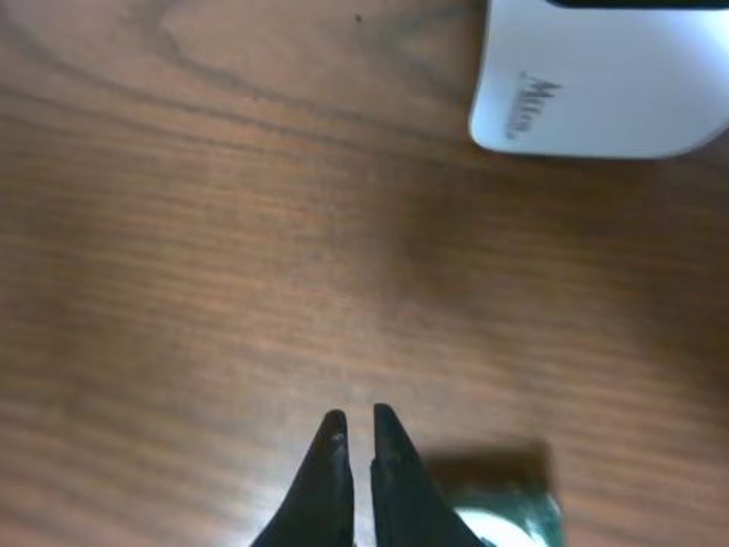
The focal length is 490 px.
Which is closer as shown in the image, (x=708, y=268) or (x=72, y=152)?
(x=708, y=268)

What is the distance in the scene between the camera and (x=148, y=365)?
0.207 meters

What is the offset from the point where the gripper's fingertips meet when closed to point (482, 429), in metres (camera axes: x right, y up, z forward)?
(0.050, -0.027, 0.100)

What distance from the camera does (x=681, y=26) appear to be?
5.72 inches

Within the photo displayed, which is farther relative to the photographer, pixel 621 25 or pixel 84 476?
pixel 84 476

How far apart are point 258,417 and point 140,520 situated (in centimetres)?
6.5

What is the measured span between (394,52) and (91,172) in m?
0.149

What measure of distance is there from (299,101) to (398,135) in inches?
1.87

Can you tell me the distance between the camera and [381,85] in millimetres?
219

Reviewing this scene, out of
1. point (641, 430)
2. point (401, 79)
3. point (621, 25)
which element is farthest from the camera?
point (401, 79)

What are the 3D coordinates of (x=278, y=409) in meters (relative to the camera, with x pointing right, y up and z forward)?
(-0.035, -0.056, 0.201)

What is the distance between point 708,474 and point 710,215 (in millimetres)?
100

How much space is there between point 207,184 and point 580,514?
20.2 cm

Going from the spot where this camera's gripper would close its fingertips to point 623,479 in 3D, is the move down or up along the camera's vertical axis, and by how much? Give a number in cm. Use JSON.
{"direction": "down", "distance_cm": 4.4}

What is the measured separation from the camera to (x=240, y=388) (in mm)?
203

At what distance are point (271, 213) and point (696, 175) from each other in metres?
0.177

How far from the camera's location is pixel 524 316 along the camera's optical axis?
0.658 ft

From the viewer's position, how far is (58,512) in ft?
0.658

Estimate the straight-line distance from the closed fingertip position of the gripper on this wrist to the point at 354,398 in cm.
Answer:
10.6

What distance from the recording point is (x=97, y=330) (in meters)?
0.211

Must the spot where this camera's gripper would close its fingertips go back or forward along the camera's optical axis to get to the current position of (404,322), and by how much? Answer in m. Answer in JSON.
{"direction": "forward", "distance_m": 0.108}

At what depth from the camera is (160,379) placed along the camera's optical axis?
206 mm

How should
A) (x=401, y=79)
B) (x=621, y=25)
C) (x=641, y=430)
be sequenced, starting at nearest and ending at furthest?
(x=621, y=25)
(x=641, y=430)
(x=401, y=79)

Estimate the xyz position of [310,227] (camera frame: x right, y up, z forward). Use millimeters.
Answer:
(-23, 20, 211)

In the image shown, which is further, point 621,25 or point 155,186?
point 155,186

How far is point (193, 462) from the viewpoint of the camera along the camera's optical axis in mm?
200

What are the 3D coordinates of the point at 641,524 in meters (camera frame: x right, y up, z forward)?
(0.103, -0.094, 0.187)
